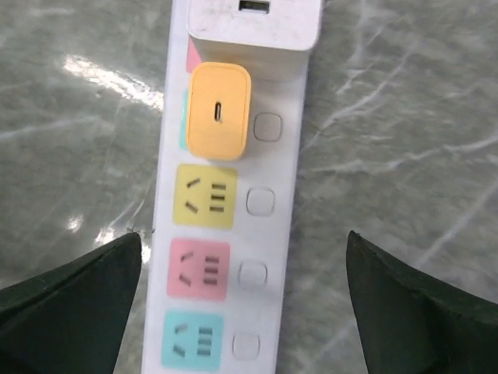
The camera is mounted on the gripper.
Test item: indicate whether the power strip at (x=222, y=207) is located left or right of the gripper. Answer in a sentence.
Aligning the TCP with the power strip at (x=222, y=207) requires a shift to the left.

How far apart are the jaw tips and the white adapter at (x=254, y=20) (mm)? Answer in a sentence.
The distance from the fingertips to the white adapter at (x=254, y=20) is 90 mm.

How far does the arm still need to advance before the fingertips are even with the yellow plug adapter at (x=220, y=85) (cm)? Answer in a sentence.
Measured along the approach axis, the fingertips are short of the yellow plug adapter at (x=220, y=85) by 6 cm.

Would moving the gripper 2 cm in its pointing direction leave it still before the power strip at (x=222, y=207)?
yes

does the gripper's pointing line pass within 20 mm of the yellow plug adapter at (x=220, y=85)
no

